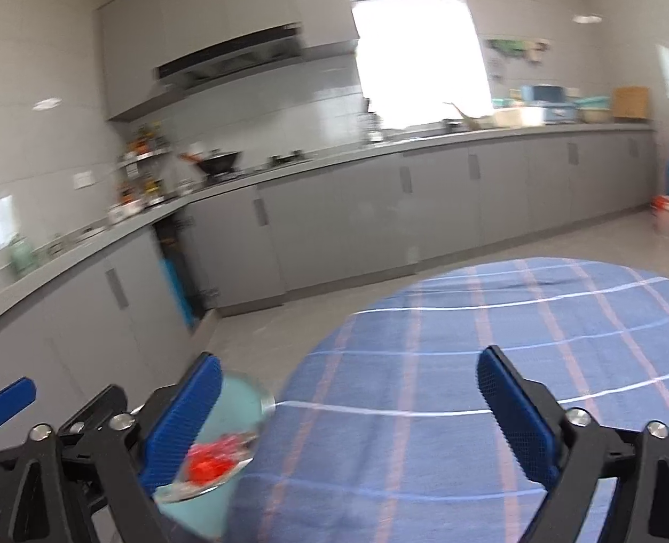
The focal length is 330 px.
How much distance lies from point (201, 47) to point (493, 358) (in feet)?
7.347

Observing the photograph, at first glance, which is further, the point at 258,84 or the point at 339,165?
the point at 258,84

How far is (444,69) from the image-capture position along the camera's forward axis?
2041 millimetres

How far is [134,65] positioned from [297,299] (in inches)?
76.21

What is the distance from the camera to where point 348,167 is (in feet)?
5.625

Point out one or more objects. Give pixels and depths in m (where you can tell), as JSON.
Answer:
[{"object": "hanging blue plaid tablecloth", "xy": [448, 449], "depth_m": 0.240}, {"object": "stove", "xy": [226, 177]}]

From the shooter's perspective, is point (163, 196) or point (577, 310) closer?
point (577, 310)

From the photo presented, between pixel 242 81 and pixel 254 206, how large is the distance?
102.8cm

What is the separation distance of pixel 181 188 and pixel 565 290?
1.996m

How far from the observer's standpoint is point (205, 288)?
1.921 m

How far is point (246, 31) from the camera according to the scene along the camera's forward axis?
1573 mm

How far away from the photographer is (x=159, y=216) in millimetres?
1418

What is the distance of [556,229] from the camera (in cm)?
191.5

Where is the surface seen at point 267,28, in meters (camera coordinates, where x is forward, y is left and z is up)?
(1.573, 0.424, 1.470)

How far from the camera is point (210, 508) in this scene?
255 millimetres

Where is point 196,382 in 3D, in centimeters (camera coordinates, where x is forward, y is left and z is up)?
(9.4, 4.4, -3.5)

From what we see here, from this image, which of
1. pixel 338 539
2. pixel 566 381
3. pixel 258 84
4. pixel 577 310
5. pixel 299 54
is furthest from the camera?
pixel 258 84

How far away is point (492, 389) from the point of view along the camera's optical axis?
0.095m
